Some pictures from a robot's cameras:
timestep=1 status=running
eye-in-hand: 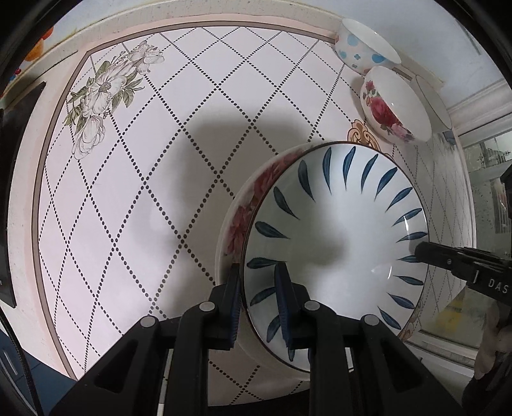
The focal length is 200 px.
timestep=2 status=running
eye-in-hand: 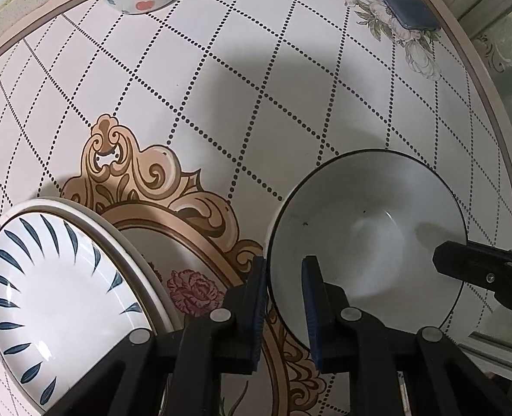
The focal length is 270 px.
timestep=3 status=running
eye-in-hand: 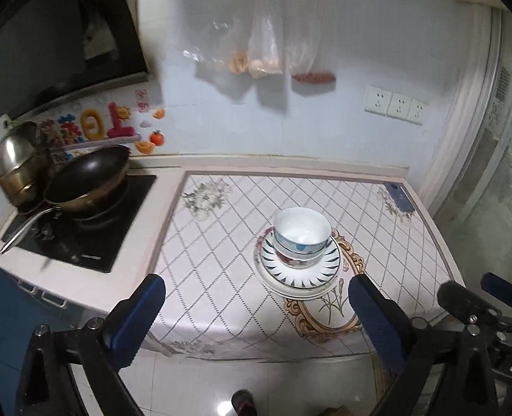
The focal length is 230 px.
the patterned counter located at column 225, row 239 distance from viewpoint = 56.4 centimetres
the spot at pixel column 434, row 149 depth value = 69.9 centimetres
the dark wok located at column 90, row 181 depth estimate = 62.6 centimetres
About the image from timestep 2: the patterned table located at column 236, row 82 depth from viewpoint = 21.2 centimetres
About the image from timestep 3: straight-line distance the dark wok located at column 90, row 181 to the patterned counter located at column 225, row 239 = 53.5 centimetres
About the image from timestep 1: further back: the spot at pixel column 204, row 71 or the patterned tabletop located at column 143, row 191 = The spot at pixel column 204, row 71
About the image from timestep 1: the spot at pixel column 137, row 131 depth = 17.0 centimetres
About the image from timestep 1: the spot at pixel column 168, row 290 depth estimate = 16.0 centimetres
